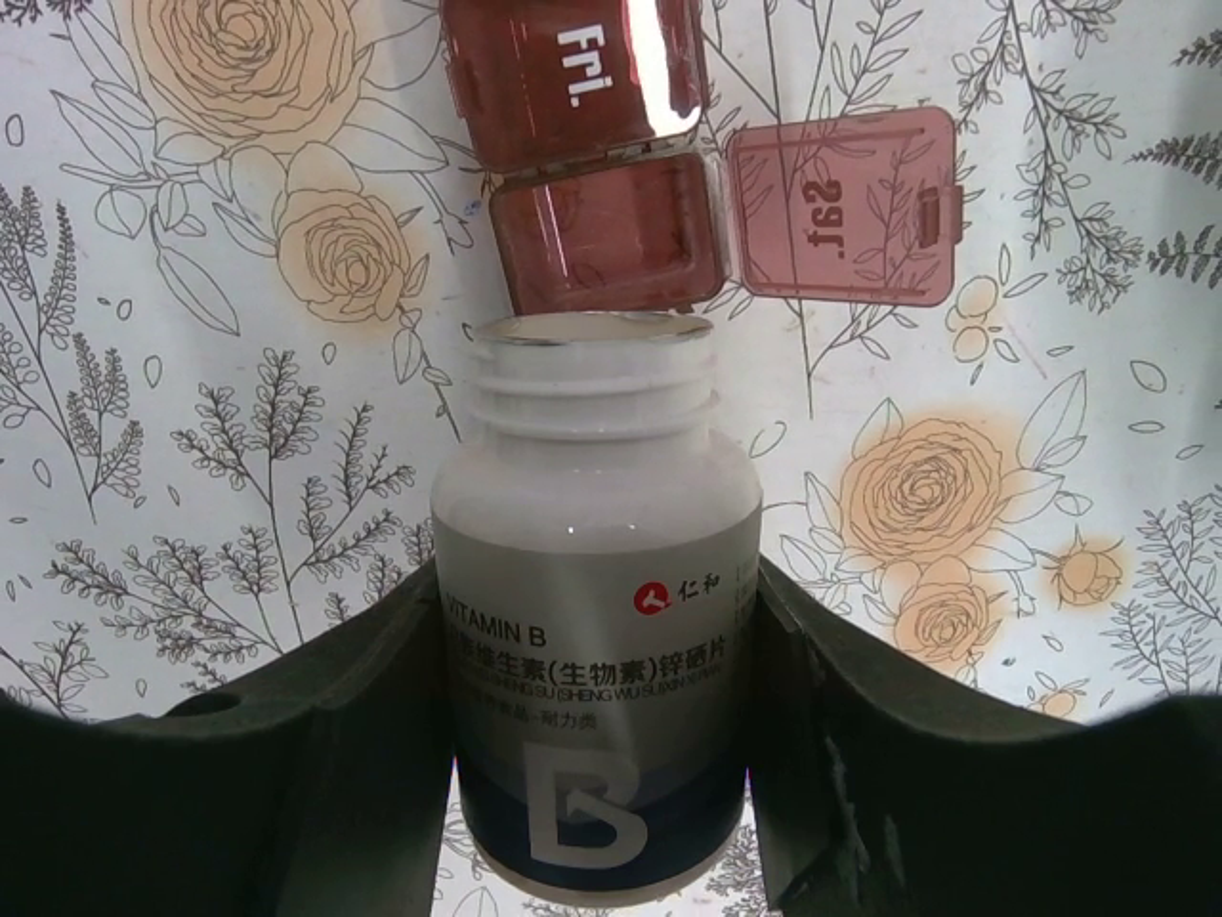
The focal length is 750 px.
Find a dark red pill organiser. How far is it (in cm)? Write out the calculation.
Pixel: (579, 94)
Opposite edges: (478, 156), (953, 149)
Apparent size = √((953 - 478)² + (156 - 149)²) = 475 px
Real size ≈ 7.2 cm
Depth = focal length · real size / apparent size = 750 · 7.2 / 475 = 11.4 cm
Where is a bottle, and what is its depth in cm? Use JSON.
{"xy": [596, 530], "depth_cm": 9.4}
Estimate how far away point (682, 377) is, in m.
0.098
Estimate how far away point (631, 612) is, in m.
0.096
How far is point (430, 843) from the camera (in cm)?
11.2
